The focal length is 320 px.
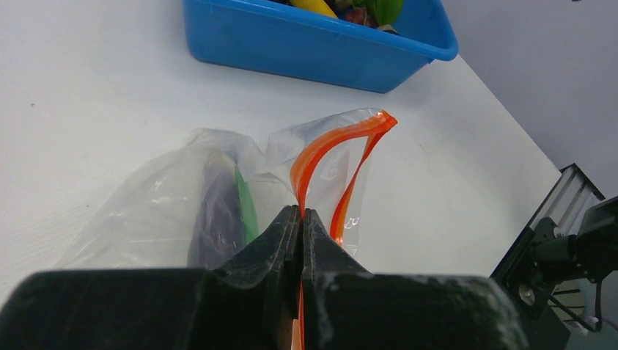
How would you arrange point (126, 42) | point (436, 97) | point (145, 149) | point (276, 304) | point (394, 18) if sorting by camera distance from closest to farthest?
point (276, 304)
point (145, 149)
point (126, 42)
point (394, 18)
point (436, 97)

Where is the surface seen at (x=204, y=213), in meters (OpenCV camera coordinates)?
(-0.110, 0.041, 0.335)

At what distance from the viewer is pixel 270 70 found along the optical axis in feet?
1.481

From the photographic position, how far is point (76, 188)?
0.307 m

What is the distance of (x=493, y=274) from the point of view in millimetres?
464

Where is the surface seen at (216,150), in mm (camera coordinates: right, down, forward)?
(-109, -29, 376)

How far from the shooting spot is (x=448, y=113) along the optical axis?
593 millimetres

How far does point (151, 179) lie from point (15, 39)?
21.5 centimetres

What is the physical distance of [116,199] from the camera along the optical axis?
0.317 meters

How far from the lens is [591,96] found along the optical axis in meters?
0.607

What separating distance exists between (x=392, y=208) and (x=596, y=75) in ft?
1.655

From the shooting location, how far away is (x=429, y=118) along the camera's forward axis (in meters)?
0.565

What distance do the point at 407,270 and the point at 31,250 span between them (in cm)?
39.6

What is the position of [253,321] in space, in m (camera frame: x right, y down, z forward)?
(-0.009, 0.024, 0.053)

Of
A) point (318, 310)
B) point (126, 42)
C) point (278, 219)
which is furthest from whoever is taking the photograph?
point (126, 42)

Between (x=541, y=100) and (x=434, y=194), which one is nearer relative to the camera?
(x=434, y=194)

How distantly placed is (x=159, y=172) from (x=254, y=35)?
0.194 metres

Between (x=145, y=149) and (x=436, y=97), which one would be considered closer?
(x=145, y=149)

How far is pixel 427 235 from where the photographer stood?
44.8cm

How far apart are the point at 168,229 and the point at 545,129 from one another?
0.766 m

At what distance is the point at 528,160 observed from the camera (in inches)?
24.92

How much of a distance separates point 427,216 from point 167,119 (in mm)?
374

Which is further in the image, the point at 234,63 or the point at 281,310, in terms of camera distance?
the point at 234,63
